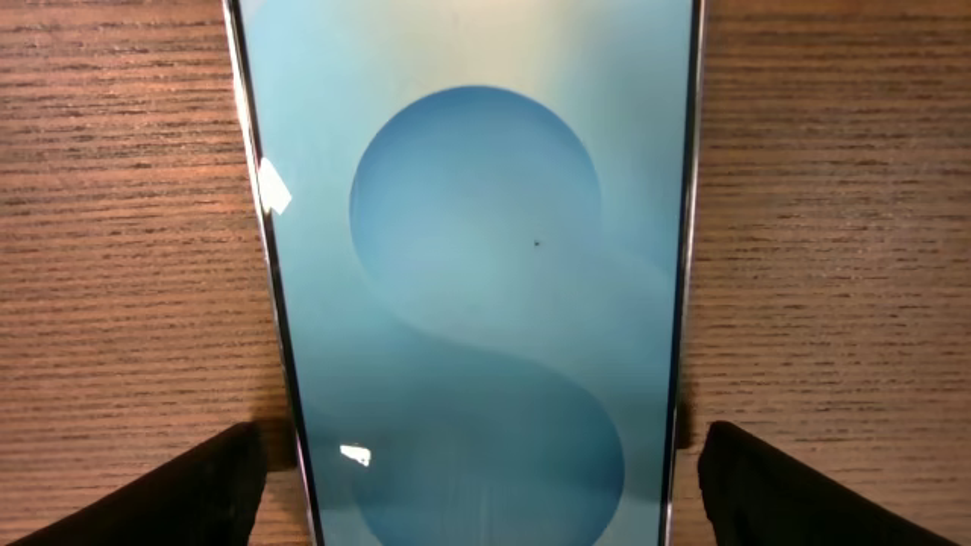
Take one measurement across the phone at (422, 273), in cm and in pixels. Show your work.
Real size ≈ 7.4 cm
Edge pixels: (270, 273), (686, 273)
Apparent size = 686 − 270 = 416 px
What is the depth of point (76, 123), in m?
0.082
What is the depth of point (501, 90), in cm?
7.7
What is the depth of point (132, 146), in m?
0.083
